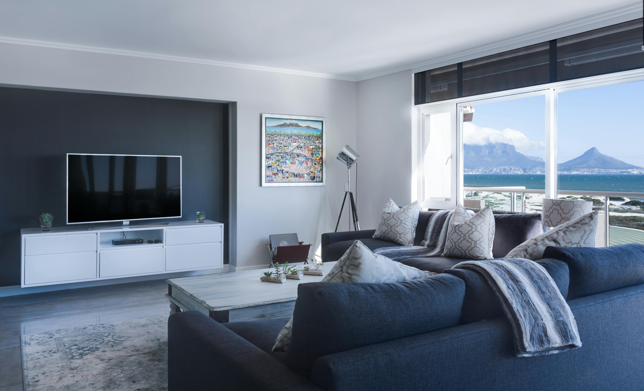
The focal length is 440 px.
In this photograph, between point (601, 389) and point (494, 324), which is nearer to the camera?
point (494, 324)

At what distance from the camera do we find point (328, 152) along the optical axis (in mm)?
6363

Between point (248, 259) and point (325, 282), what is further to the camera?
point (248, 259)

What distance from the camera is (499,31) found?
170 inches

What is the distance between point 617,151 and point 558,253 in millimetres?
11544

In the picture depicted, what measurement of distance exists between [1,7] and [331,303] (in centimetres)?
394

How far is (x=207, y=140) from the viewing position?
5.82 metres

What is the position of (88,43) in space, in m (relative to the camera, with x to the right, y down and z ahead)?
(-2.45, -1.59, 4.62)

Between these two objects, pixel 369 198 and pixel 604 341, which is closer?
pixel 604 341

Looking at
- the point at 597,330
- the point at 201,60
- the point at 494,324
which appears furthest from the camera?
the point at 201,60

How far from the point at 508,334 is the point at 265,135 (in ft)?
15.3

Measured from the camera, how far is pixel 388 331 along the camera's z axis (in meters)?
1.35

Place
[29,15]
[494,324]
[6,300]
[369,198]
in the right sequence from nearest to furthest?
[494,324] < [29,15] < [6,300] < [369,198]

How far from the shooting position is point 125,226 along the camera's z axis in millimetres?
5000

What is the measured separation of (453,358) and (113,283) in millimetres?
4827

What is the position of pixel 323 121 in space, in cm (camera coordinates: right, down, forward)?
(2, -104, 622)

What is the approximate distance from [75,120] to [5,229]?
1.37 metres

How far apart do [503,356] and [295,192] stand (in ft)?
15.6

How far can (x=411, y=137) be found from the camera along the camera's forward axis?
566 centimetres

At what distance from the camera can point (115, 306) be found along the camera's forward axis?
431cm

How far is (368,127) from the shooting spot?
20.9 feet

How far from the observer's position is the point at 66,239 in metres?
4.51

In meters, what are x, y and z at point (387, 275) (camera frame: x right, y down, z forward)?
(0.23, 0.28, 1.57)
